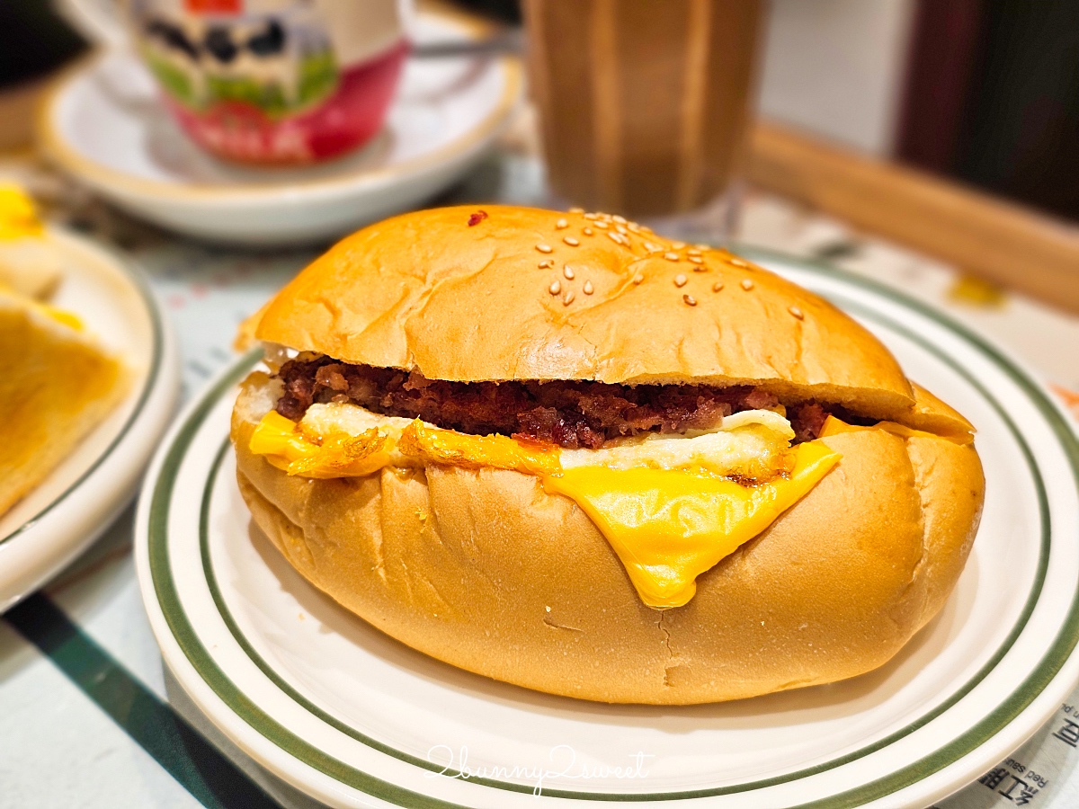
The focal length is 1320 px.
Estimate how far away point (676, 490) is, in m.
0.243
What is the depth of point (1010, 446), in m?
0.289
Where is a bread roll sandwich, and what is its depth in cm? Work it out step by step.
Pixel: (599, 459)
Endpoints: (248, 378), (971, 540)
Span in pixels = √((971 − 248)² + (540 − 378)²) = 741 px
Physical span ≈ 14.2 cm
Distance from the camera = focal length × physical span ÷ span in pixels = 1320 × 14.2 ÷ 741 = 25.3 cm
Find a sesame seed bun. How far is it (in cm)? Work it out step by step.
Pixel: (583, 600)
Endpoints: (280, 551), (955, 578)
Span in pixels = √((955 − 280)² + (578 − 551)²) = 676 px
Physical span ≈ 12.7 cm
Distance from the camera = focal length × physical span ÷ span in pixels = 1320 × 12.7 ÷ 676 = 24.8 cm
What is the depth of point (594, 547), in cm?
24.5
